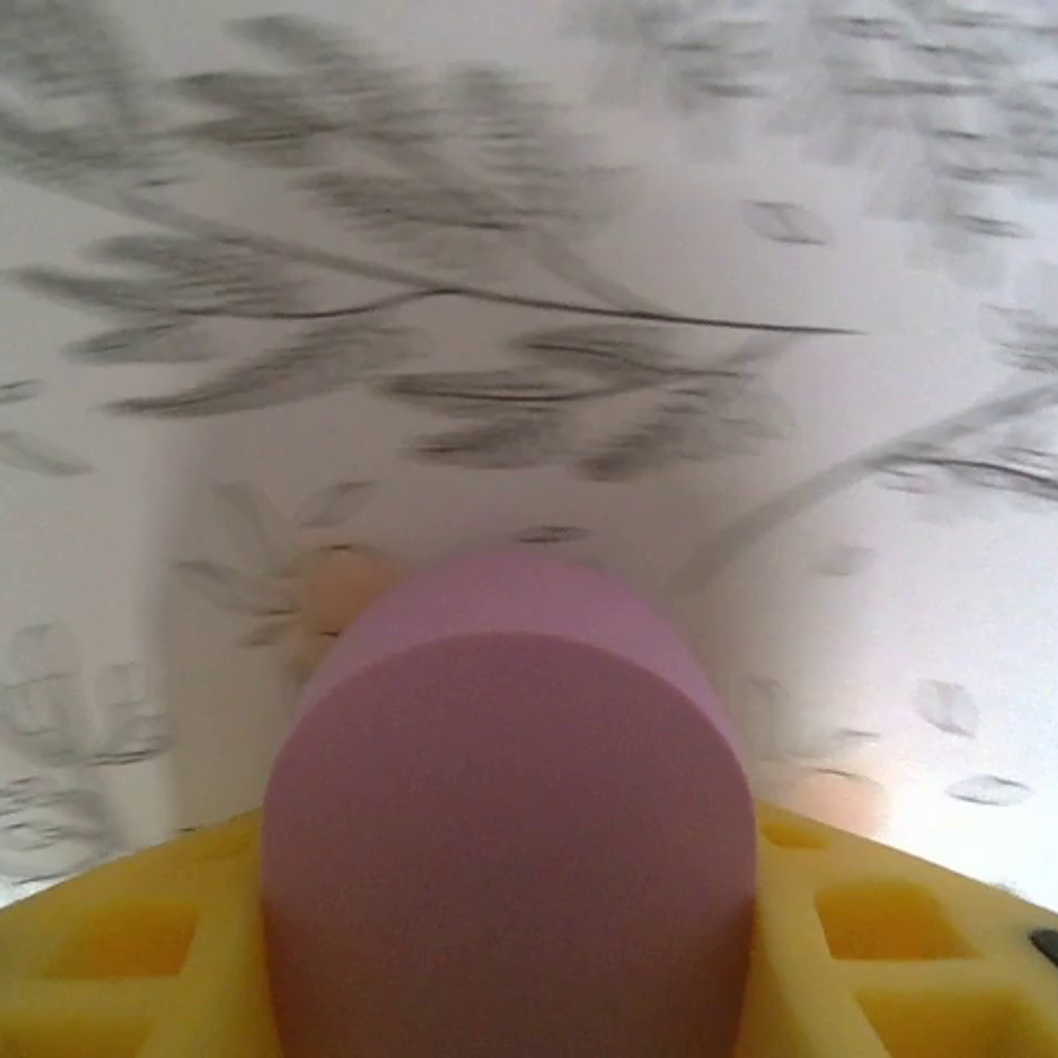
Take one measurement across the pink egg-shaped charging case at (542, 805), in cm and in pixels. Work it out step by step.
Real size ≈ 3.6 cm
Endpoints: (265, 805), (750, 805)
Apparent size = 750 − 265 = 485 px
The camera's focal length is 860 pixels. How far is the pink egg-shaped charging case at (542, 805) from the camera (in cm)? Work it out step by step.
Depth = focal length × real size ÷ apparent size = 860 × 3.6 ÷ 485 = 6.4 cm
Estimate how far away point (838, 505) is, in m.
0.086
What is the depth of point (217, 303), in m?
0.079
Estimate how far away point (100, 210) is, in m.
0.077
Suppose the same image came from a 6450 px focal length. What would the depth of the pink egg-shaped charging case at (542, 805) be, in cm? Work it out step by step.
Depth = focal length × real size ÷ apparent size = 6450 × 3.6 ÷ 485 = 47.9 cm
